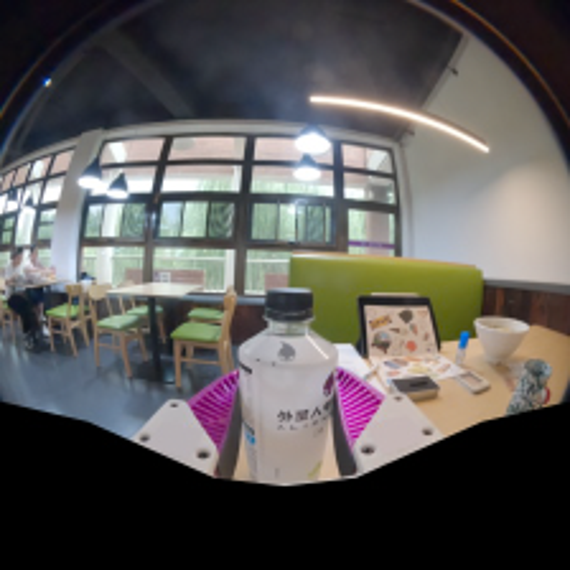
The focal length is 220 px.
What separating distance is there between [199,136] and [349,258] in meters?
3.047

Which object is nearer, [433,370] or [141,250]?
[433,370]

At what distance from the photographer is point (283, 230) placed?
294.1cm

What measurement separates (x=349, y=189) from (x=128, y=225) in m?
3.272

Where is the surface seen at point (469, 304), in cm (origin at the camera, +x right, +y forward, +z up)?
(119.8, 107.0, -13.3)

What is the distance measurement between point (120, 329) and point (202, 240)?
167.4 cm

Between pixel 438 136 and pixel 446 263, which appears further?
pixel 438 136

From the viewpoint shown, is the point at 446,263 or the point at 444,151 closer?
the point at 446,263

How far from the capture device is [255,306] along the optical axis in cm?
267.6

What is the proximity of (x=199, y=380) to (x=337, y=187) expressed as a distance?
2987 millimetres

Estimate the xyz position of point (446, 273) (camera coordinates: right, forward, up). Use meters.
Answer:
(0.971, 1.089, 0.062)

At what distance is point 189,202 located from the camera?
8.850 feet

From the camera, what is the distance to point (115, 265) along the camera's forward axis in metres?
2.505

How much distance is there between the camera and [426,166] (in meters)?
2.128

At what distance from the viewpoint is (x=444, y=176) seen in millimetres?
1797

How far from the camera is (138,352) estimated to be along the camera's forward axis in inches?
81.79

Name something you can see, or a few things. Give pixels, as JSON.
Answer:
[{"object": "capped water bottle", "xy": [286, 382]}]

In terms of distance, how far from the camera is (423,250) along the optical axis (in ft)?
8.097
